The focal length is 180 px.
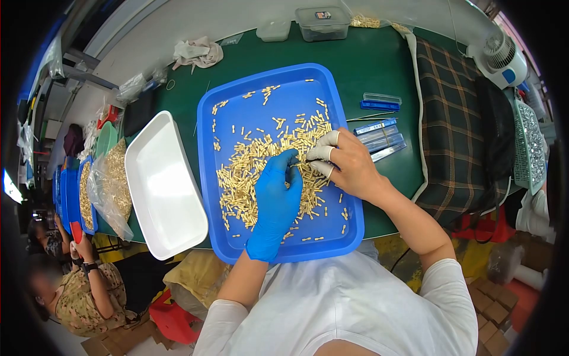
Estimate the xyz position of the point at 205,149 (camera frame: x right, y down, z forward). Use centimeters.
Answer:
(-16.7, -7.4, 35.8)

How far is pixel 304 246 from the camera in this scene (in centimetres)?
34.4

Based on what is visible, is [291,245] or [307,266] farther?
[291,245]

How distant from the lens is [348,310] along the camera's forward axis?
184 millimetres

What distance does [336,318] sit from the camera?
0.594 ft

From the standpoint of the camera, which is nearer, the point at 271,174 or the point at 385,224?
the point at 271,174

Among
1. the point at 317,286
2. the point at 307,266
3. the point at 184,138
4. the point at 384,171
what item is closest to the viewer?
the point at 317,286

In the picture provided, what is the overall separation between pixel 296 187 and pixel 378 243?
3.536 feet

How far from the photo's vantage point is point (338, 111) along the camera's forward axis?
0.309m

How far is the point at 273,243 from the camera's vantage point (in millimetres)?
259

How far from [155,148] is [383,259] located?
1420mm

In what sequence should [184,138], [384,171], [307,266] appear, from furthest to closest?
[184,138] > [384,171] > [307,266]

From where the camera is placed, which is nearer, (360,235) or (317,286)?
(317,286)

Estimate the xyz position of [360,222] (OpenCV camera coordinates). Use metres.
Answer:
(0.135, 0.067, 0.299)

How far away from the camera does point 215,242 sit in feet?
1.132

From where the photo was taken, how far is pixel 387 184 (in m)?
0.249

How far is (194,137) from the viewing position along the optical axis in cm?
39.1

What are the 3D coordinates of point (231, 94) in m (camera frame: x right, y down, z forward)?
(-0.120, -0.207, 0.369)

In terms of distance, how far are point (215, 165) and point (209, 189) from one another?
2.20 inches

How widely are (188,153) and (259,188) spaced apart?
0.851 feet

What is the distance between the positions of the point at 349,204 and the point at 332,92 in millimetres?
218

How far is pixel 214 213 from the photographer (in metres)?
0.353

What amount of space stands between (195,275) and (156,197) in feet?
1.392
